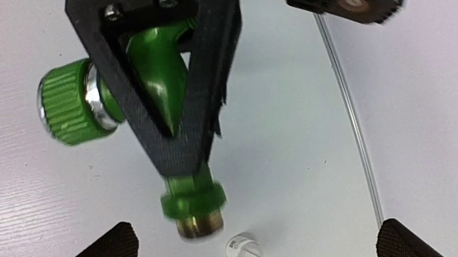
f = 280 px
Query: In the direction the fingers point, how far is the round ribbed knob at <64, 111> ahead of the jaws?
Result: approximately 2.4 cm
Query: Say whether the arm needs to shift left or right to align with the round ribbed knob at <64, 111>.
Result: left
